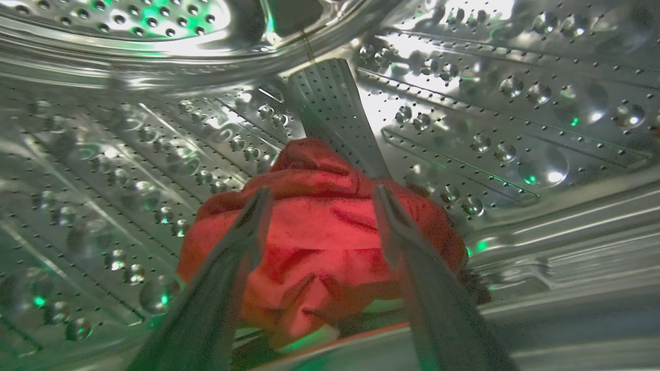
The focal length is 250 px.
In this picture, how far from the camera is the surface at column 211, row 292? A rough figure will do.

Approx. 7cm.

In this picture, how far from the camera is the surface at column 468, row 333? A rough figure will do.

Approx. 6cm.

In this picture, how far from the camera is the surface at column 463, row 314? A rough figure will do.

Approx. 6cm.

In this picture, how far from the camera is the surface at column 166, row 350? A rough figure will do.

Approx. 5cm.

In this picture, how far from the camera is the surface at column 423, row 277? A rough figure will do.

Approx. 7cm.

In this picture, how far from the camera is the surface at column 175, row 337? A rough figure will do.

Approx. 6cm.

